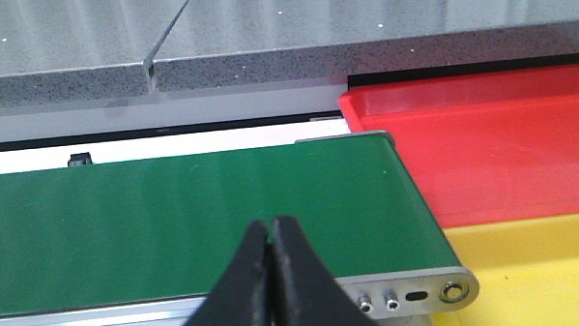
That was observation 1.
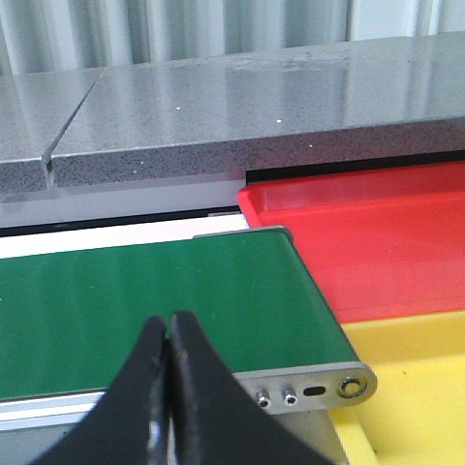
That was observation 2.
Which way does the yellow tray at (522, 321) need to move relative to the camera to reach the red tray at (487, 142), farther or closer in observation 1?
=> farther
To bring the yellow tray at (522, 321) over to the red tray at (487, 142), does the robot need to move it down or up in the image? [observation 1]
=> up
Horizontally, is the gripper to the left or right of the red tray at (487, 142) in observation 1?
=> left
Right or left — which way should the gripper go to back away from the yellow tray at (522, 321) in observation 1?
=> left
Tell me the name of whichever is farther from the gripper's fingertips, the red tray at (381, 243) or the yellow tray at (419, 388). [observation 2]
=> red tray
